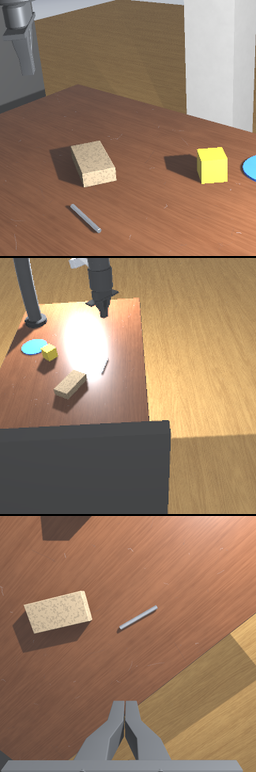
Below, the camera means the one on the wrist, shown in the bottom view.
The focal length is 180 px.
Q: Tell me how far into the scene the box at column 58, row 612 sits, measured from the camera. Use centimetres.
A: 31.4 cm
Q: The spot at pixel column 236, row 647 — depth (centimetres)?
A: 116.0 cm
Q: From where this photo was taken, how far away is the spot at pixel column 66, row 597 (centimetres)?
A: 30.8 cm
Q: From this vantage point, how far off is the spot at pixel column 57, row 714 (centimetres)?
A: 39.6 cm
Q: distance camera the spot at pixel column 84, row 731
Use centimetres.
A: 40.5 cm
